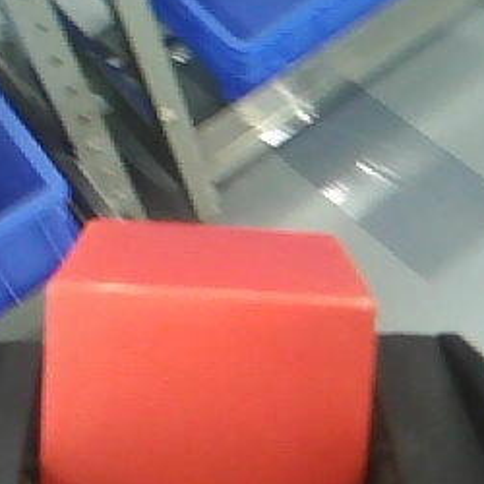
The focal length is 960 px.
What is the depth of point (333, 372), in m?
0.10
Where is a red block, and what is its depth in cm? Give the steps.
Position in the image: (206, 428)
Opposite edges: (42, 405), (369, 423)
Size in the image = √((369 − 42)² + (423 − 405)²) = 327 px
Real size ≈ 3.4 cm
Distance = focal length × real size / size in the image = 960 × 3.4 / 327 = 10.0 cm
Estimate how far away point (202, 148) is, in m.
1.38
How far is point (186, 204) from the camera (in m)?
1.39
